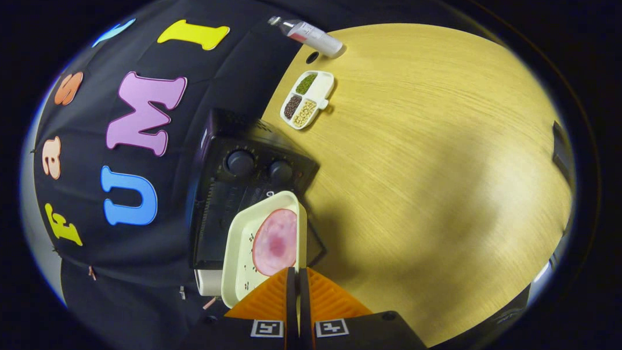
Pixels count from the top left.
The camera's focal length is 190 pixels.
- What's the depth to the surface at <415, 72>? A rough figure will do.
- It's 216 millimeters away.
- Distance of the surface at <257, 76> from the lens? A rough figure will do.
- The depth is 656 millimeters.
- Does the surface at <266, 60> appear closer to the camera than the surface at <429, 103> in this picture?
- nope
